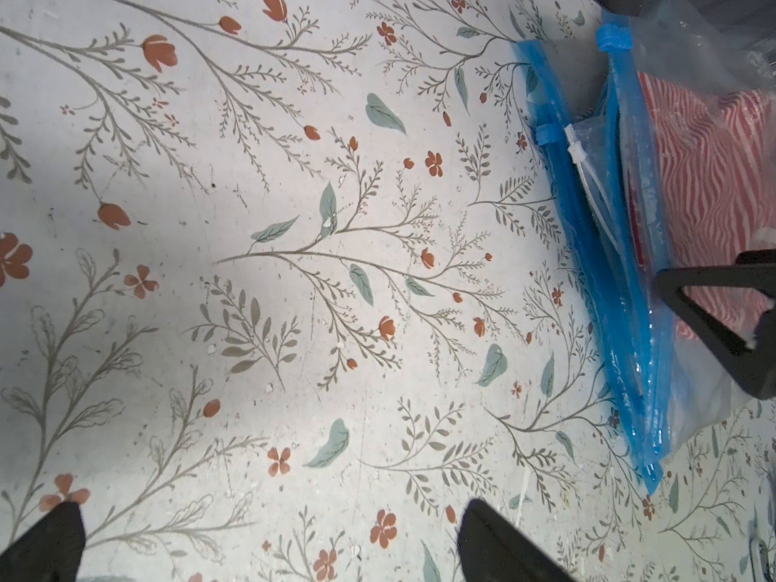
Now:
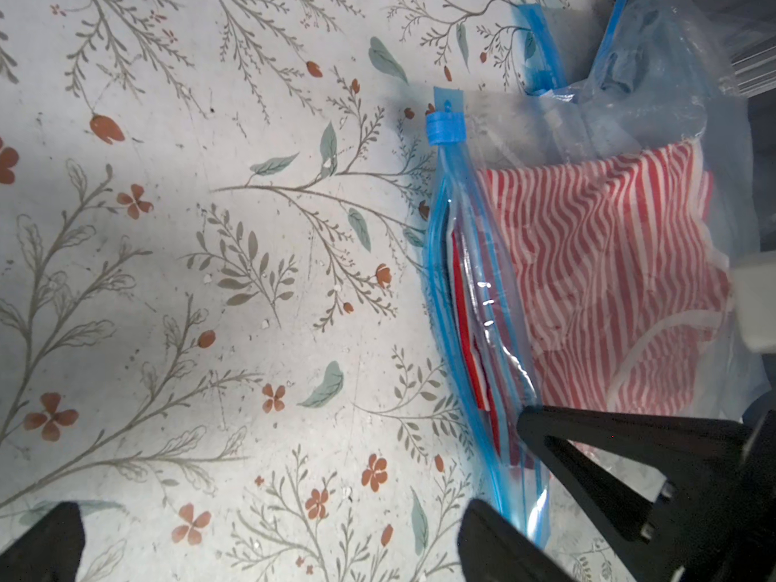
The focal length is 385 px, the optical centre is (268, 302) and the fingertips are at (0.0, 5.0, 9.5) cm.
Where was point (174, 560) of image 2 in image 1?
out of view
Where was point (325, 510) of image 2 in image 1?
[333, 571]
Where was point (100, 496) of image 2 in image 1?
[112, 571]
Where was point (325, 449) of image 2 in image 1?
[332, 509]
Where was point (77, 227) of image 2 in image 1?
[87, 312]
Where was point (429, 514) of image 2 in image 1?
[441, 568]
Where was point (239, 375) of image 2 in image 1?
[244, 441]
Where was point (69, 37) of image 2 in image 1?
[77, 133]
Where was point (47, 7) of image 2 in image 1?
[57, 108]
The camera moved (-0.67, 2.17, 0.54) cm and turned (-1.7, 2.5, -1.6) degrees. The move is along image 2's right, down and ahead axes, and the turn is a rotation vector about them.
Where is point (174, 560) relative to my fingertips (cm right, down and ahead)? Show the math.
Same point in image 1: out of view, so can't triangulate
Depth by eye ≈ 13.8 cm
Right of the camera ≈ -3.4 cm
Down from the camera ≈ 8.6 cm
Offset = (right, down, depth) − fingertips = (-3.4, 8.6, 13.8) − (0.0, 5.0, 9.5) = (-3.4, 3.6, 4.3) cm
Between the fingers? no
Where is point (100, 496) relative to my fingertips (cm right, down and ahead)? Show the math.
Same point in image 1: (112, 571)
Lens distortion: small, but non-square pixels can throw off triangulation
Depth by eye ≈ 12.9 cm
Right of the camera ≈ -5.6 cm
Down from the camera ≈ 6.1 cm
Offset = (right, down, depth) − fingertips = (-5.6, 6.1, 12.9) − (0.0, 5.0, 9.5) = (-5.6, 1.1, 3.4) cm
Between the fingers? no
